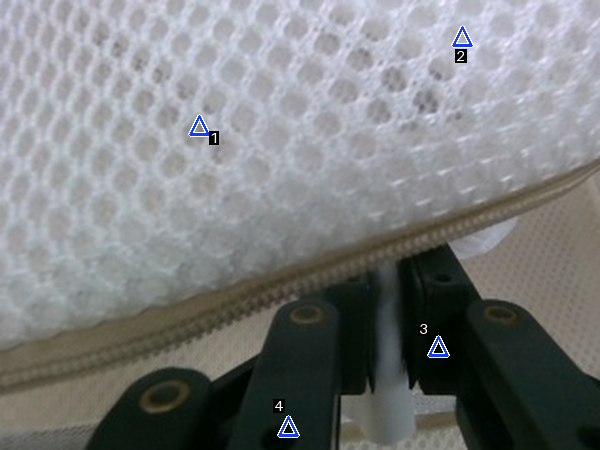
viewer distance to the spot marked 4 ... 0.048m
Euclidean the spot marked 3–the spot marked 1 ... 0.057m
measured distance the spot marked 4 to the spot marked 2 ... 0.058m
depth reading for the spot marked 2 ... 0.058m
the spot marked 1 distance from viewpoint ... 0.069m
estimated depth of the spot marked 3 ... 0.073m
